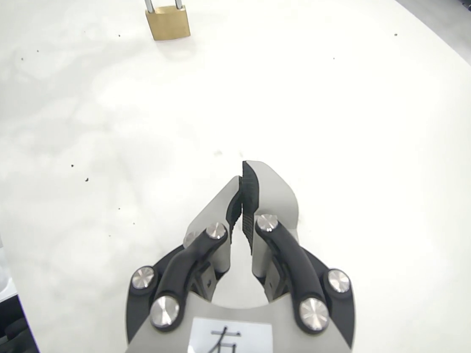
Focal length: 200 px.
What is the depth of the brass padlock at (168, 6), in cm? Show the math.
True size ≈ 4.2 cm
Opposite edges: (145, 11), (182, 4)
Size in pixels = √((182 - 145)² + (11 - 4)²) = 38 px
Depth = focal length × true size / size in pixels = 200 × 4.2 / 38 = 22.1 cm
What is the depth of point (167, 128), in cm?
19.9
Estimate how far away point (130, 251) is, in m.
0.162
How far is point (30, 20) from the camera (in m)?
0.255
